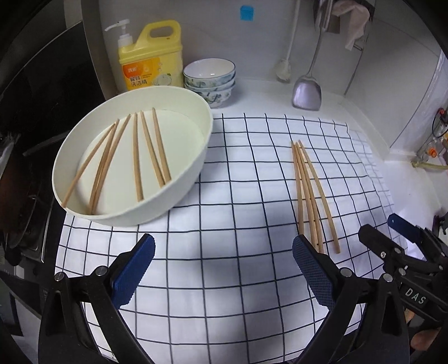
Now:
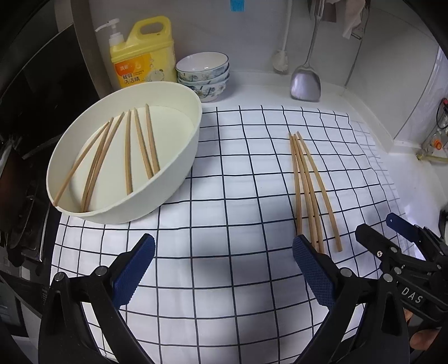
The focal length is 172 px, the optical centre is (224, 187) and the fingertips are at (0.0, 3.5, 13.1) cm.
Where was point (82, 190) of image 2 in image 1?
[89, 192]
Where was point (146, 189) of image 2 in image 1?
[160, 196]
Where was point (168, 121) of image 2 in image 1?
[175, 126]
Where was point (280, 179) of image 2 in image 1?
[283, 186]
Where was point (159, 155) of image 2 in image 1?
[169, 160]
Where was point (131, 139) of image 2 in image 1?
[139, 142]
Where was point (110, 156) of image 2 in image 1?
[117, 158]
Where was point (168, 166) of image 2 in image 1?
[181, 174]
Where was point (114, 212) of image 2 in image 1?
[127, 215]
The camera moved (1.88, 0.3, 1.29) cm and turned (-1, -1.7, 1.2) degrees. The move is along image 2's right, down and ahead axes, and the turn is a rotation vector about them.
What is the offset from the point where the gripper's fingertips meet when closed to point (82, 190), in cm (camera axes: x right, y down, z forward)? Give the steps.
In image 1: (89, 192)
Lens distortion: too large to triangulate
Estimated depth ≈ 21.7 cm
Right of the camera ≈ -23.9 cm
Down from the camera ≈ 0.6 cm
Offset = (right, down, depth) − fingertips = (-23.9, 0.6, 21.7) − (0.0, 3.5, 13.1) = (-23.9, -2.9, 8.6) cm
Between the fingers? no
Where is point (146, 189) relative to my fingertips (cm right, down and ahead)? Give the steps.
In image 1: (160, 196)
Lens distortion: too large to triangulate
Estimated depth ≈ 16.2 cm
Right of the camera ≈ -7.9 cm
Down from the camera ≈ 0.2 cm
Offset = (right, down, depth) − fingertips = (-7.9, 0.2, 16.2) − (0.0, 3.5, 13.1) = (-7.9, -3.3, 3.1) cm
Between the fingers? no
